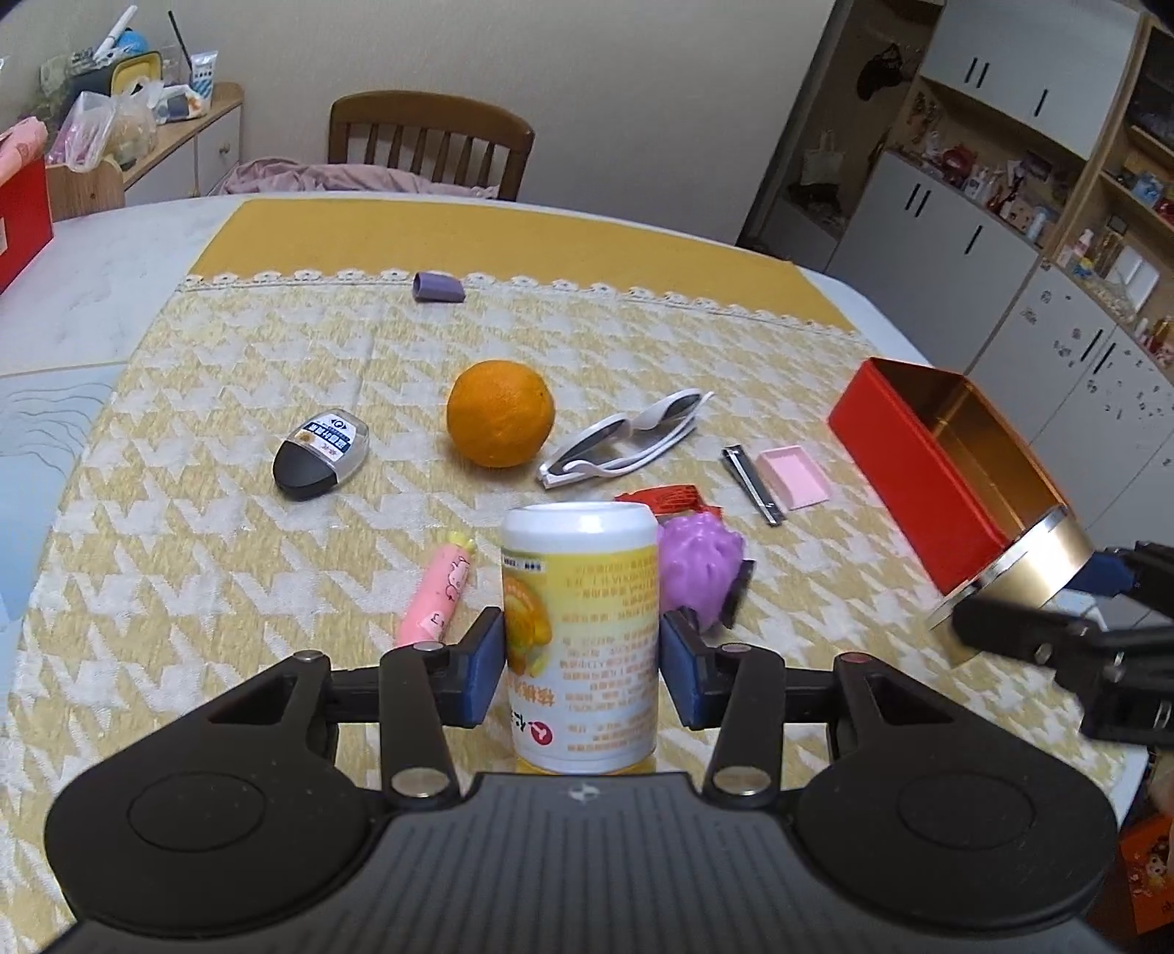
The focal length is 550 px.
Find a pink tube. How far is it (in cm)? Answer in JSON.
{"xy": [434, 604], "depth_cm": 20.9}
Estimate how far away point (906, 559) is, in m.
0.33
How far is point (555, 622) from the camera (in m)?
0.12
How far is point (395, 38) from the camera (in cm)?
78.8
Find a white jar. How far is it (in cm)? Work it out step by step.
Pixel: (580, 581)
Opposite edges: (507, 638), (657, 636)
Apparent span = √((657 - 507)² + (638 - 636)²) = 150 px
Actual span ≈ 3.6 cm
Distance = focal length × actual span / apparent span = 550 × 3.6 / 150 = 13.2 cm
